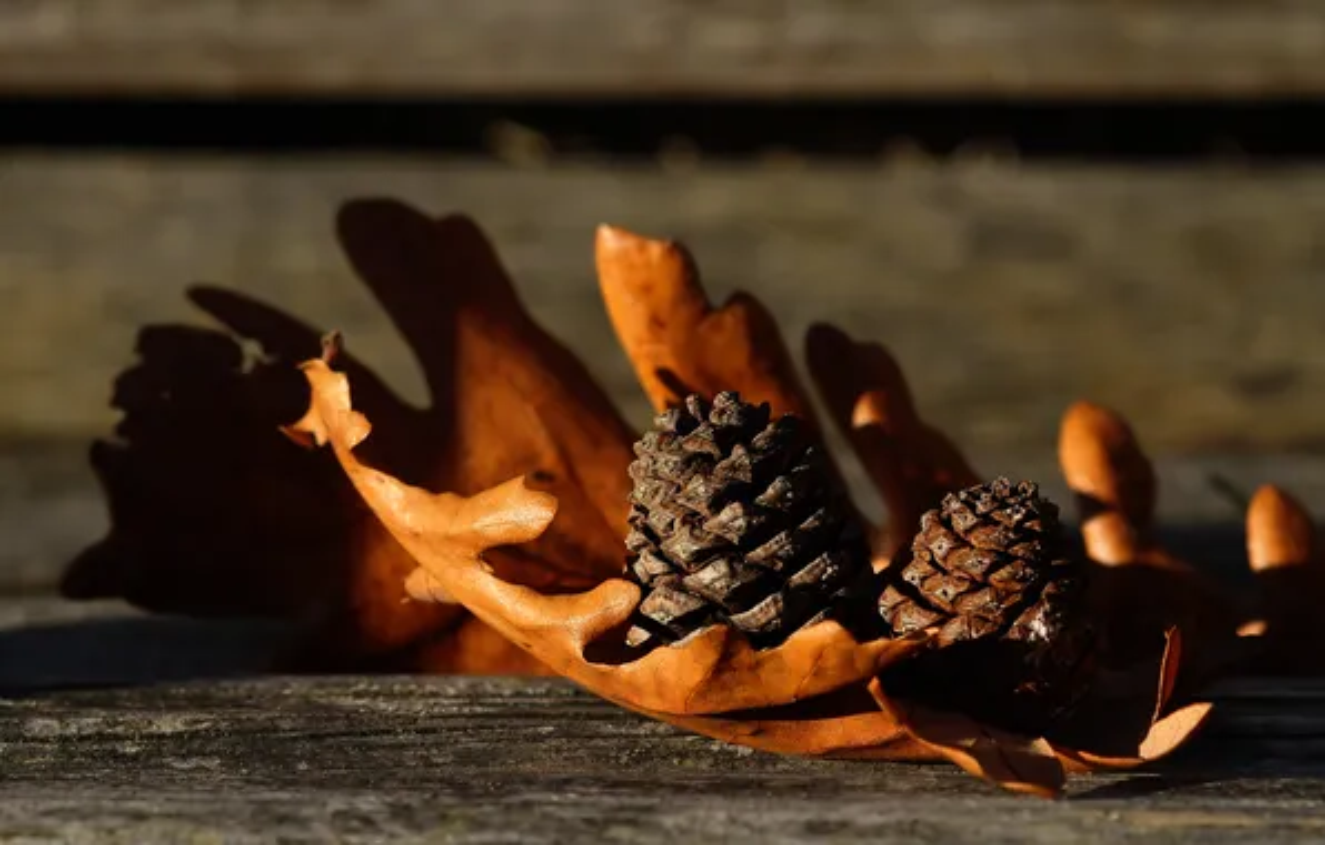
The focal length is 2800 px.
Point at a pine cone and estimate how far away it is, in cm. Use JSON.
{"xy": [736, 525], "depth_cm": 40.1}
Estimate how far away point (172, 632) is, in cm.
48.3
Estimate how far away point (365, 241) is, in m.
0.469
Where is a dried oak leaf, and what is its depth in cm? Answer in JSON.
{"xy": [721, 657], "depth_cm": 38.7}
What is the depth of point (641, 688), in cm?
39.8
